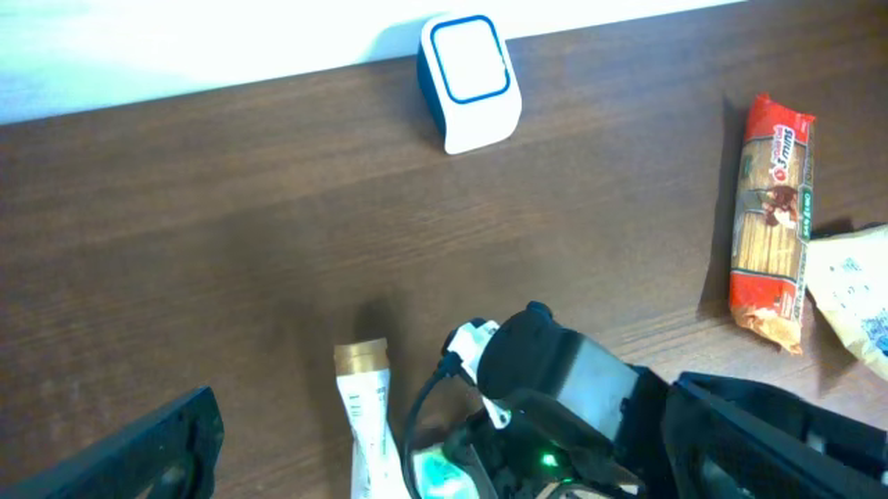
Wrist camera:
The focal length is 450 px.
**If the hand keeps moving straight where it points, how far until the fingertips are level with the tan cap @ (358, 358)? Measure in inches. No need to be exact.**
Approx. 9 in.

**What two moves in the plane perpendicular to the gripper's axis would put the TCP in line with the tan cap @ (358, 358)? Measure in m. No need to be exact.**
Shift 0.07 m to the left and 0.18 m down.

